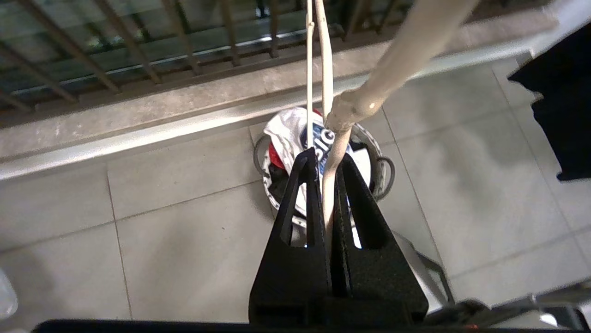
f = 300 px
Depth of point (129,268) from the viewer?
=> 44.6 inches
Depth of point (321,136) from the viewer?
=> 32.9 inches
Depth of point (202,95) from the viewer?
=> 40.2 inches
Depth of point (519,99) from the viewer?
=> 54.3 inches
